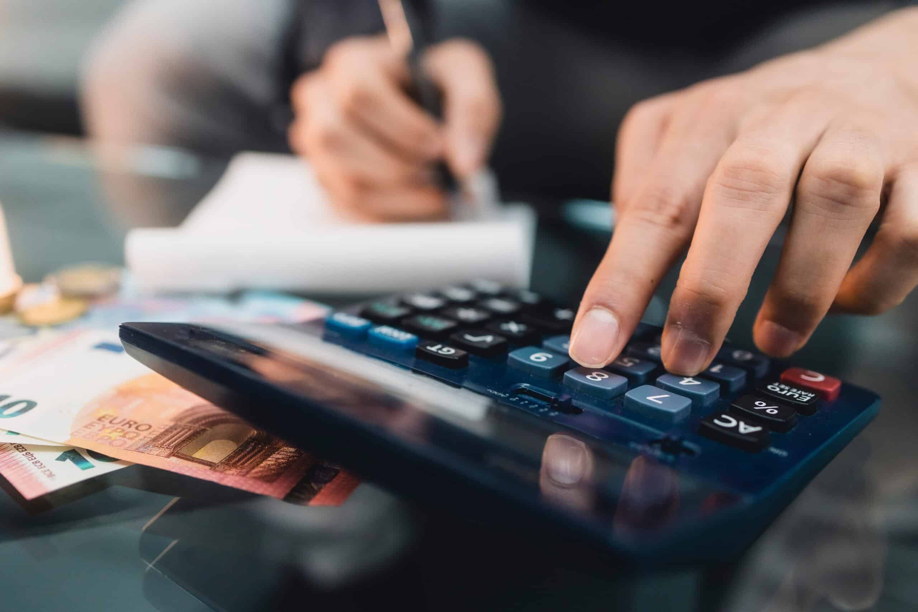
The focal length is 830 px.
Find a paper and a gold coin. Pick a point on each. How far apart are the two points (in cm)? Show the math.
Paper: pixel (324, 247), depth: about 29.1 cm
Gold coin: pixel (87, 280), depth: about 27.6 cm
Offset across the image: about 7.7 cm
Depth offset = 29.1 - 27.6 = 1.5 cm
Total distance = sqrt(offset across the image^2 + depth offset^2) = sqrt(7.7^2 + 1.5^2) = 7.8 cm
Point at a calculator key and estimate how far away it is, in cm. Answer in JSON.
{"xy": [735, 431], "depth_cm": 15.9}
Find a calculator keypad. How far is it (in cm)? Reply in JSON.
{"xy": [586, 387], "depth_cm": 17.8}
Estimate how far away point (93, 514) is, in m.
0.159
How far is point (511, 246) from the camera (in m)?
0.296
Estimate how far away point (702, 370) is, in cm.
18.7
